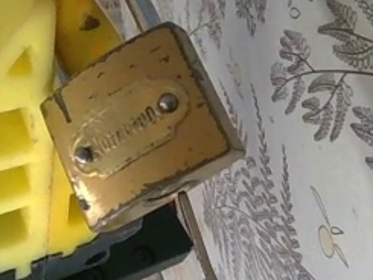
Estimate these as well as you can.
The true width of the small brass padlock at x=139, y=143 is 29 mm.
